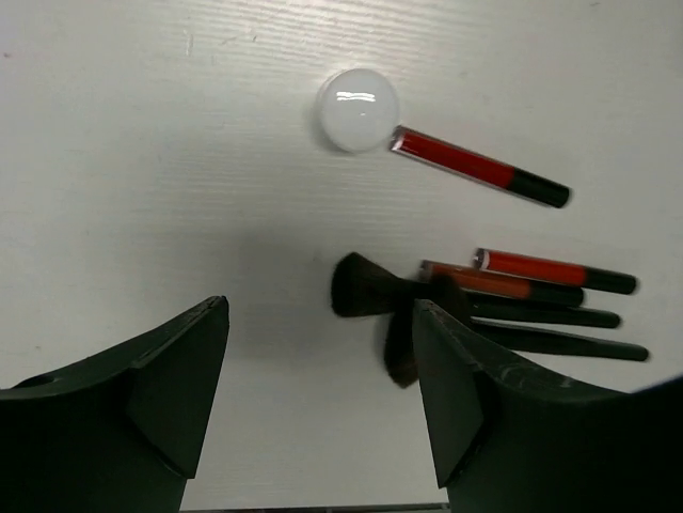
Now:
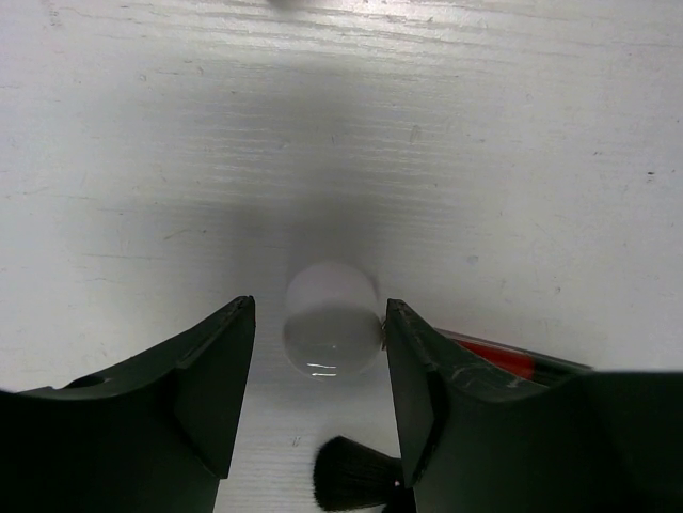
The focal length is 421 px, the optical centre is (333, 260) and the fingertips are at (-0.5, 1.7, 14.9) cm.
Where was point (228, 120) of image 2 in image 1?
out of view
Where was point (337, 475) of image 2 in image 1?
[352, 277]
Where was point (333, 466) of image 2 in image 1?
[348, 272]
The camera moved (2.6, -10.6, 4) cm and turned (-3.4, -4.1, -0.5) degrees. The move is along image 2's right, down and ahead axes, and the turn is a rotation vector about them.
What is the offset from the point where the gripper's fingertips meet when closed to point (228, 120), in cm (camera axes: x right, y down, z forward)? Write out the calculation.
Same point in image 1: out of view, so can't triangulate
Estimated depth ≈ 14.0 cm
Right of the camera = (x − centre x) × depth ÷ focal length = (228 − 333) × 14.0 ÷ 421 = -3.5 cm
Down from the camera = (y − centre y) × depth ÷ focal length = (120 − 260) × 14.0 ÷ 421 = -4.7 cm
From the fingertips = (right, down, depth) − fingertips = (-3.5, -4.7, 14.0) − (-0.5, 1.7, 14.9) = (-3.0, -6.4, -0.9) cm
Between the fingers? no
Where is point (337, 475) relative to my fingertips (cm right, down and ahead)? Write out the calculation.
Same point in image 1: (352, 277)
Lens distortion: small
Without the rotation = (352, 277) rotated by (3.4, 4.1, 0.5) degrees = (382, 252)
Parallax in y = 252 − 475 = -223 px
Pixels from centre = 252 − 260 = -8 px
Depth = (focal length × move down − pixels from centre × move ahead) ÷ parallax = (421 × (-10.6) − (-8) × 4) ÷ (-223) = (-4462.6 − (-32)) ÷ (-223) = -4430.6 ÷ (-223) = 19.9 cm
Right of the camera = (x − centre x) × depth ÷ focal length = (337 − 333) × 19.9 ÷ 421 = 0.2 cm
Down from the camera = (y − centre y) × depth ÷ focal length = (475 − 260) × 19.9 ÷ 421 = 10.2 cm
From the fingertips = (right, down, depth) − fingertips = (0.2, 10.2, 19.9) − (-0.5, 1.7, 14.9) = (0.7, 8.5, 5.0) cm
Between the fingers? no
